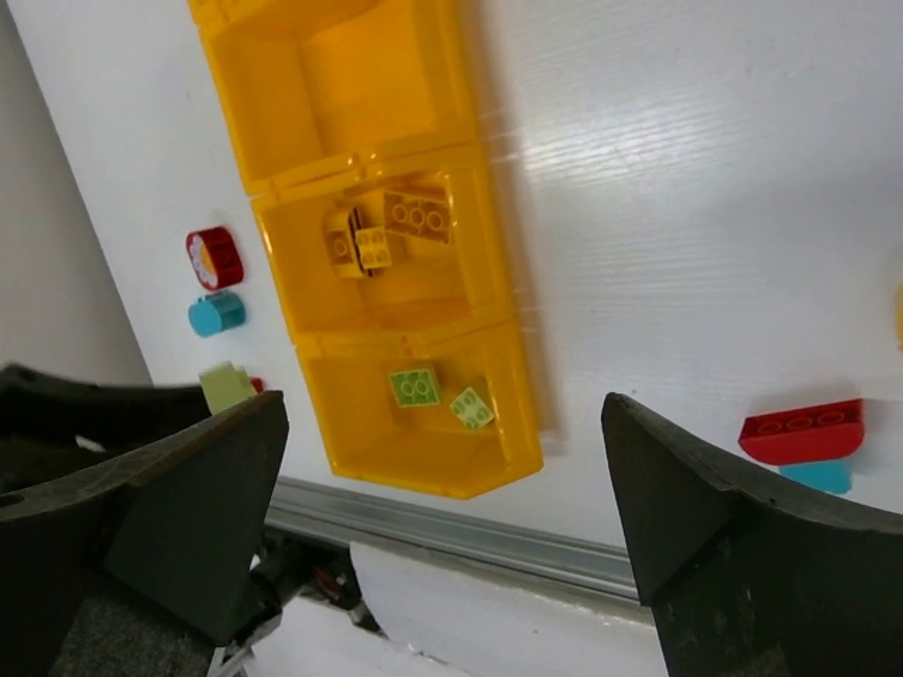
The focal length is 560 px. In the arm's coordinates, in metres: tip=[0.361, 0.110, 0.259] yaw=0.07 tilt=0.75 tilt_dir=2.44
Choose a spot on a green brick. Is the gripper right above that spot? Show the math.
Green brick: pixel (415, 388)
Where the gripper would land: (678, 246)
Offset right in the image ≈ -0.191 m
Offset up in the image ≈ -0.140 m
Image right, in the arm's axes = (cos(yaw), sin(yaw)) = (cos(0.07), sin(0.07)) = (0.998, 0.070)
Image up, in the arm's axes = (-sin(yaw), cos(yaw)) = (-0.070, 0.998)
Move = offset right * image right + offset up * image up = -0.191 * (0.998, 0.070) + (-0.140) * (-0.070, 0.998) = (-0.181, -0.153) m
Target = tip + move = (0.361, 0.110) + (-0.181, -0.153) = (0.180, -0.043) m
Distance to move = sqrt((-0.181)^2 + (-0.153)^2) = 0.237 m
Lined up (within 0.02 m)? 0.237 >= 0.02, so no
